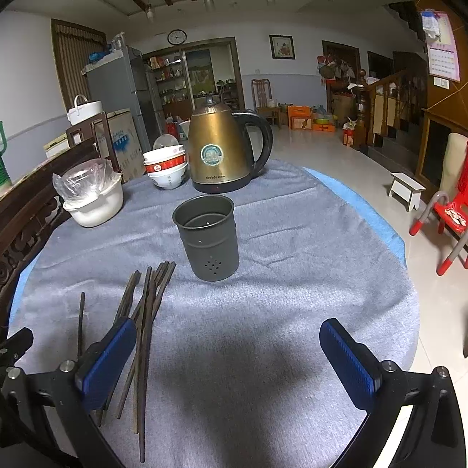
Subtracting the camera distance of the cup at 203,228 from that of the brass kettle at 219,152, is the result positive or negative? positive
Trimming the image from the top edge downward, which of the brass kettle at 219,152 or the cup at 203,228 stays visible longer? the cup
